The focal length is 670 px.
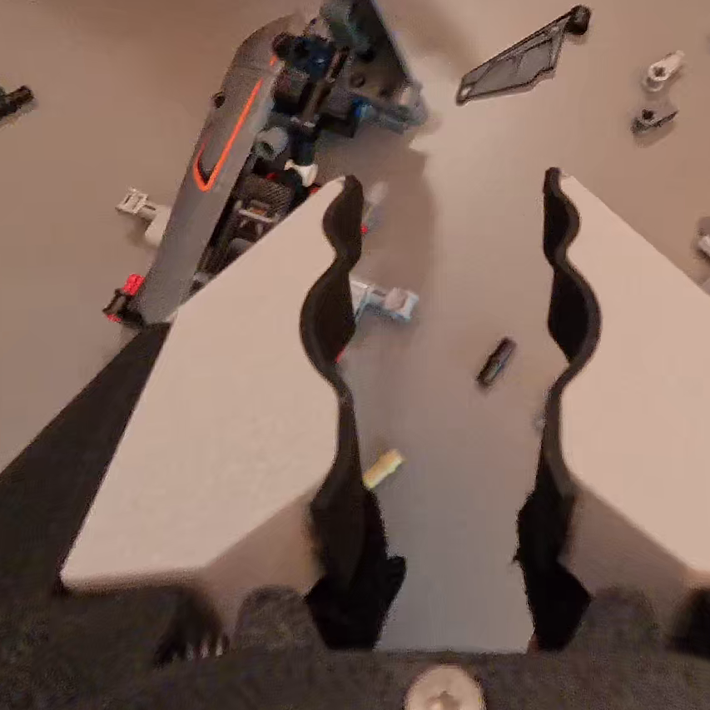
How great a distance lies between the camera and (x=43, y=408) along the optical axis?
0.23m

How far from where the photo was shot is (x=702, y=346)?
0.08m

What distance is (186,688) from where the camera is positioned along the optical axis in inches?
2.27

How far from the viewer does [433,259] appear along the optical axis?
219 mm

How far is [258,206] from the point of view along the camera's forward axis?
0.659ft

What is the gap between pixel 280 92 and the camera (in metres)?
0.20

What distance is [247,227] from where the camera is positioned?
202 millimetres
